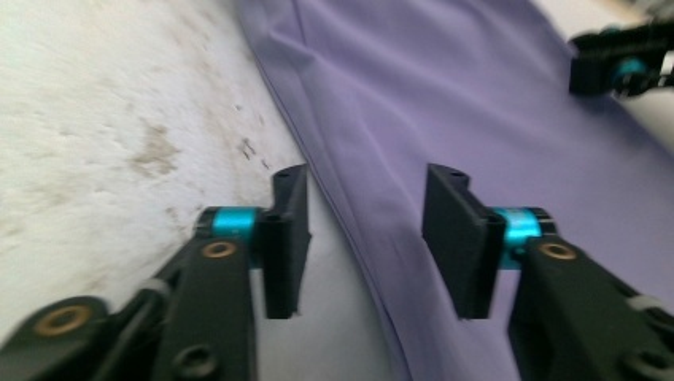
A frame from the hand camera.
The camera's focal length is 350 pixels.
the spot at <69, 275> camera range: 9.4 cm
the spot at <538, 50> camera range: 21.5 cm
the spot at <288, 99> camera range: 14.4 cm
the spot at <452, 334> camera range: 9.8 cm
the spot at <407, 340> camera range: 9.4 cm
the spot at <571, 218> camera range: 15.4 cm
